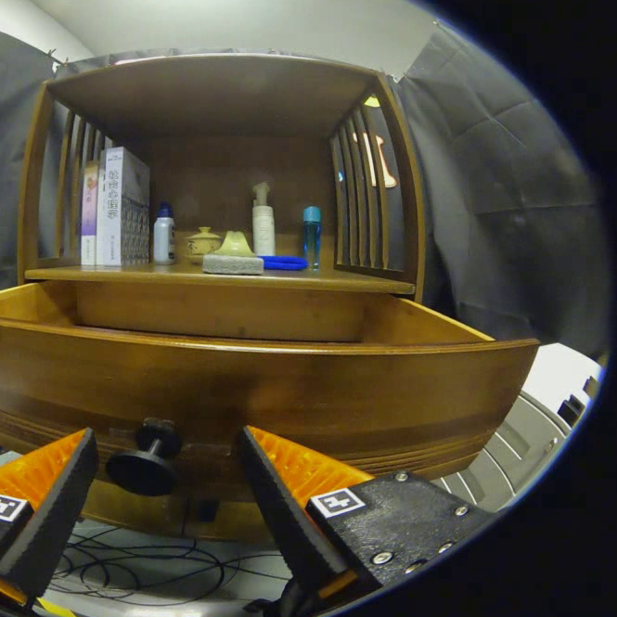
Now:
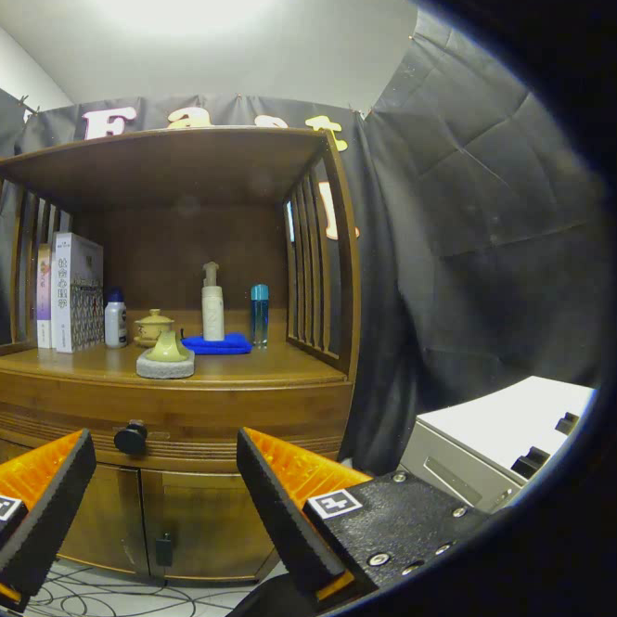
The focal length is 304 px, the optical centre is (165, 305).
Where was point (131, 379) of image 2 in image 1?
[196, 276]
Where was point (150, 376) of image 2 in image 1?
[220, 271]
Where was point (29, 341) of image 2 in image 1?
[72, 257]
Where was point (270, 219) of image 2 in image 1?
[318, 152]
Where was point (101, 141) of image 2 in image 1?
[152, 62]
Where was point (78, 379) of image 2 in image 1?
[134, 279]
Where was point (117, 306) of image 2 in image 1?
[166, 221]
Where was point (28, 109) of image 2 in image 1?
[56, 61]
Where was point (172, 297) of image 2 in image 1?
[219, 220]
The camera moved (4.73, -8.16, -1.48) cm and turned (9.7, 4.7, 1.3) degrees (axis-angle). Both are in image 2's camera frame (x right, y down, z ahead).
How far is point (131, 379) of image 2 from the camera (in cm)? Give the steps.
In image 1: (196, 276)
Lens distortion: too large to triangulate
Depth ≈ 35.7 cm
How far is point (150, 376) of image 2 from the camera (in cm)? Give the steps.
In image 1: (220, 271)
Lens distortion: too large to triangulate
Depth ≈ 35.9 cm
